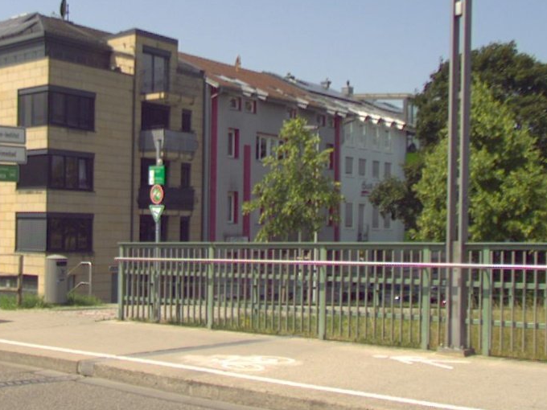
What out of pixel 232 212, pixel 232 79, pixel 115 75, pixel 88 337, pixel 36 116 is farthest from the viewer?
pixel 232 79

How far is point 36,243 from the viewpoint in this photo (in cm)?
3330

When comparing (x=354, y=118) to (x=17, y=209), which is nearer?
(x=17, y=209)

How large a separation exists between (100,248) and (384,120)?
28.4 m

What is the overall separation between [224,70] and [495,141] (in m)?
23.7

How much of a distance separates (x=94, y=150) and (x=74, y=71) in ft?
11.6

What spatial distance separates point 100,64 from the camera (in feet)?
124

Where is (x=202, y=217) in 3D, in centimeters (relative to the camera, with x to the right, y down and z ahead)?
(-376, 62, 4184)

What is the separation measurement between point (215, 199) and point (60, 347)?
107ft

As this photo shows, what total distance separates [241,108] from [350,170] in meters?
12.8

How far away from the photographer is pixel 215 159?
4267cm

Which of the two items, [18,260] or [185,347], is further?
[18,260]

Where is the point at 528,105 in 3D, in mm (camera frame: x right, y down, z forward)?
(12164, -4748, 43048)

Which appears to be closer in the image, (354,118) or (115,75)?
(115,75)

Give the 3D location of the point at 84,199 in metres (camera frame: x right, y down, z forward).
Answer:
(-8.35, -0.25, 34.91)

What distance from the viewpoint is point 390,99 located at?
6312cm

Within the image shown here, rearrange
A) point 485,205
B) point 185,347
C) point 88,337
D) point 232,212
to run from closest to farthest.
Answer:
1. point 185,347
2. point 88,337
3. point 485,205
4. point 232,212

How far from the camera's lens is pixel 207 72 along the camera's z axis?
4692 centimetres

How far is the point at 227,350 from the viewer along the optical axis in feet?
33.0

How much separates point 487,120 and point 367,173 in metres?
25.2

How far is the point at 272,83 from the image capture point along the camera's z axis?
56069 millimetres

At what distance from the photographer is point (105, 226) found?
118ft

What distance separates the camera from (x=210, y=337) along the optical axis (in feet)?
37.3
